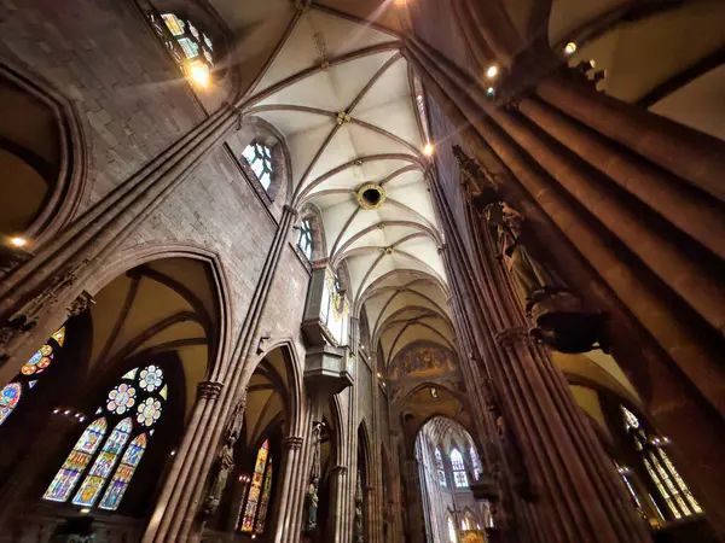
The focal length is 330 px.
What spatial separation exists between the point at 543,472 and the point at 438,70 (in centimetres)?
585

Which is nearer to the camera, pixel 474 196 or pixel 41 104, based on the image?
pixel 474 196

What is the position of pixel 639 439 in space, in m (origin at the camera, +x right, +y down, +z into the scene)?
(8.92, 5.42, 10.64)

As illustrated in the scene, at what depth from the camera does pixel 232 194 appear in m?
7.81

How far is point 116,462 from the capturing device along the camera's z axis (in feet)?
30.9

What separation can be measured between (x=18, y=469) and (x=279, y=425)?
8.21m

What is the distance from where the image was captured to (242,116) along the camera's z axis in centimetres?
820

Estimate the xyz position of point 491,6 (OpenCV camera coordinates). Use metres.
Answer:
(1.52, -3.13, 3.91)

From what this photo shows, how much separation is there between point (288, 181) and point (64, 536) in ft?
34.7

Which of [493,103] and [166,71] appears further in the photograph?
[166,71]

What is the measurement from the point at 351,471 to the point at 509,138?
10843mm

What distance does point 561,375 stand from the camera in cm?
444

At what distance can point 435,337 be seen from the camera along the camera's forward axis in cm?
1944

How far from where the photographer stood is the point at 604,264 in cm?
182

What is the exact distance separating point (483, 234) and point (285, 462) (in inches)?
271

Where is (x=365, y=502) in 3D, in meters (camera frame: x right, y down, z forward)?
(0.11, 8.62, 12.34)

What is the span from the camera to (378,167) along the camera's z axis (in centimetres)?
1276

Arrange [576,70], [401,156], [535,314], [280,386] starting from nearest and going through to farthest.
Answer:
[535,314] → [576,70] → [280,386] → [401,156]

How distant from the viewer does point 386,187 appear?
43.7 ft

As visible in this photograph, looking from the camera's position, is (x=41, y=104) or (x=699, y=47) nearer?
(x=699, y=47)

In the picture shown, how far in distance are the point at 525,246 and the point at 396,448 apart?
1690 cm

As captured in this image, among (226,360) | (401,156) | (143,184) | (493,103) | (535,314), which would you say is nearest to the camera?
(535,314)

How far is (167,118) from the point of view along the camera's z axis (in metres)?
6.12
